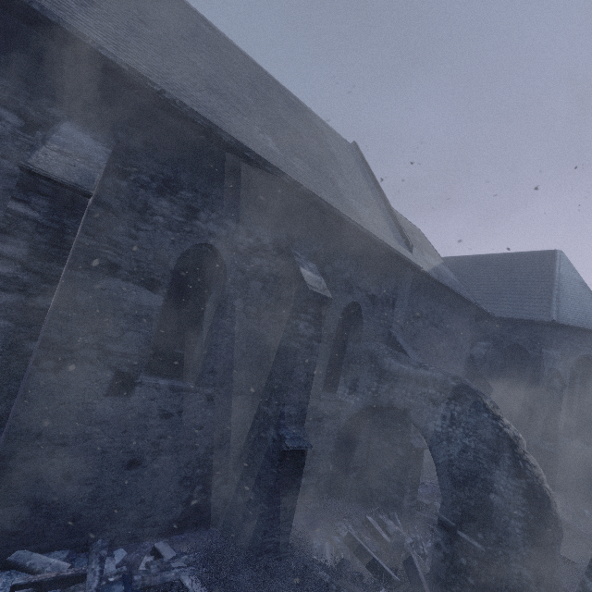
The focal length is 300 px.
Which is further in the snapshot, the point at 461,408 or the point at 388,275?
the point at 388,275

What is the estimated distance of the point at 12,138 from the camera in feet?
13.1

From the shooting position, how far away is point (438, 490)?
9516 mm

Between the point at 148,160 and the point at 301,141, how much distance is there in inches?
210

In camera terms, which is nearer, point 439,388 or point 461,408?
point 461,408

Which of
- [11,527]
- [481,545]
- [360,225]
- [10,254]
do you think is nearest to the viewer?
[10,254]

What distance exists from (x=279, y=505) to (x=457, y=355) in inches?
413

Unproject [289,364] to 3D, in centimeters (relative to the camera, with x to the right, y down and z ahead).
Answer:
(-11, 130, 559)

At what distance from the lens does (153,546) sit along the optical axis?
16.6 feet

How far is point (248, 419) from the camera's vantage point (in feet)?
20.2

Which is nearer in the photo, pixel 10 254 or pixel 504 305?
pixel 10 254

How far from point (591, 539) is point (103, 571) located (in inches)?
497

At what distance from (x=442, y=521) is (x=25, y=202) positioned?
7.70 metres

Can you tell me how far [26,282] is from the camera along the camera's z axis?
3225 mm

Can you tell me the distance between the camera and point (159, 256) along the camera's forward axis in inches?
202

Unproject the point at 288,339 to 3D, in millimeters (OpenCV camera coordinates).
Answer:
(-155, 866, 5832)

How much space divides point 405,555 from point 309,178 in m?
8.26

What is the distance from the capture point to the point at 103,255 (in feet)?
15.3

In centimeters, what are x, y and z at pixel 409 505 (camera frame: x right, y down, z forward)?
(289, 534, 754)

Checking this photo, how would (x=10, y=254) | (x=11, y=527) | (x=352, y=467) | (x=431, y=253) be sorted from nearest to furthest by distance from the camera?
1. (x=10, y=254)
2. (x=11, y=527)
3. (x=352, y=467)
4. (x=431, y=253)

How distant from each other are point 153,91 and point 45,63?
1.41 meters

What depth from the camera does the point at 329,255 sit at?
7.56 m

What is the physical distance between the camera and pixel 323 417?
7.56 m
